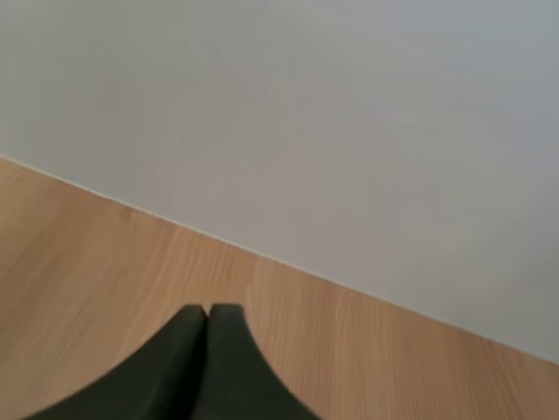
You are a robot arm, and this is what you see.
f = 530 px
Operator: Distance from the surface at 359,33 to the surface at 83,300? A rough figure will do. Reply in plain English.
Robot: Straight-line distance, the surface at 83,300 to the surface at 359,33: 29 cm.
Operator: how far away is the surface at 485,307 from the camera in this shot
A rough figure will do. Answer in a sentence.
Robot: The camera sees the surface at 485,307 at a depth of 52 cm.
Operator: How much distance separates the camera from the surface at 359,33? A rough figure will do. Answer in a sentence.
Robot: The distance from the camera to the surface at 359,33 is 39 cm.
